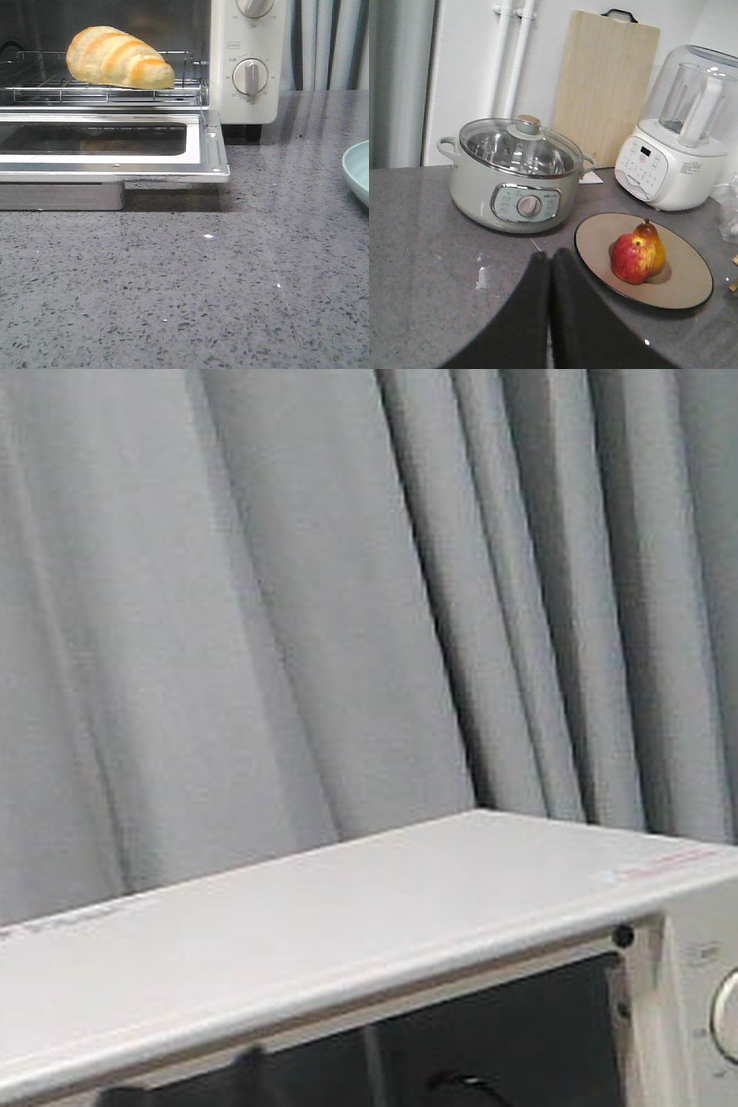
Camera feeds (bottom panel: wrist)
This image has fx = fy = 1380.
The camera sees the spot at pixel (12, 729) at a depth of 28.0 inches.
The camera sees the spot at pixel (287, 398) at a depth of 32.4 inches.
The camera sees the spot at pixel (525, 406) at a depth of 35.5 inches.
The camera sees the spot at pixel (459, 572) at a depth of 34.0 inches.
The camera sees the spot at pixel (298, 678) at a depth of 33.0 inches.
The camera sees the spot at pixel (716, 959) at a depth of 19.4 inches.
